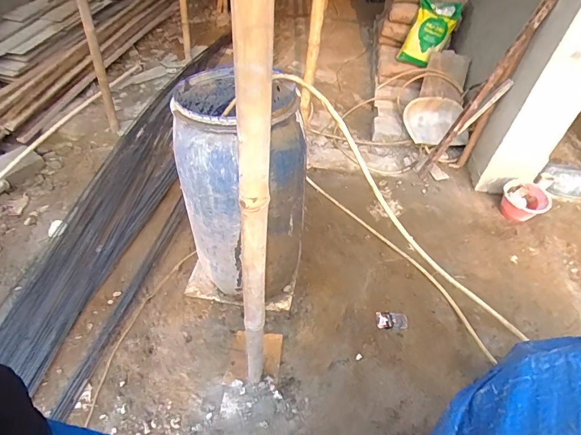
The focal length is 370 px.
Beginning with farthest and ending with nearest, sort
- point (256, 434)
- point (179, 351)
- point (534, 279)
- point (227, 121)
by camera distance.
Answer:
point (534, 279) → point (179, 351) → point (256, 434) → point (227, 121)

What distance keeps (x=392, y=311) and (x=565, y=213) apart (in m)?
1.354

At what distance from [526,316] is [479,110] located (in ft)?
3.899

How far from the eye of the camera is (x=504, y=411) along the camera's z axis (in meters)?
0.604

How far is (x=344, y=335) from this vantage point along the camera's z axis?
164.6 centimetres

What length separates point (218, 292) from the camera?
1.775 meters

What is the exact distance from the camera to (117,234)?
6.661 ft

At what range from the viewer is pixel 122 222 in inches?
82.15

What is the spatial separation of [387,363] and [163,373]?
929 millimetres

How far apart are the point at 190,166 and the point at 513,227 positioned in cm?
187.8

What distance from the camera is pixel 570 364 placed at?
0.569 metres

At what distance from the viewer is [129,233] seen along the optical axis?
2.050m

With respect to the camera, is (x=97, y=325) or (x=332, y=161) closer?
(x=97, y=325)

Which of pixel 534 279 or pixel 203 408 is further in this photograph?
pixel 534 279

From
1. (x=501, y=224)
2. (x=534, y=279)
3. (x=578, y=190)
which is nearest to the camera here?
(x=534, y=279)

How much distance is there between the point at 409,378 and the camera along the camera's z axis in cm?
153.1

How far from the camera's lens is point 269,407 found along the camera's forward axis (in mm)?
1384

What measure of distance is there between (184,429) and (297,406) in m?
0.426

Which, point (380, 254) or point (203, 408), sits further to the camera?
point (380, 254)

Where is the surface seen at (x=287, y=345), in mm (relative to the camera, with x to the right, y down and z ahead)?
(-16, 544, 1585)

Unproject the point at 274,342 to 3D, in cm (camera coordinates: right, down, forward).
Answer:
(-7.2, 53.1, 157.5)

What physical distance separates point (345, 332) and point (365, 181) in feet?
3.317

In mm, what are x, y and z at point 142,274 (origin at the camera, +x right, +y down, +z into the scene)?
(-763, 292, 1876)
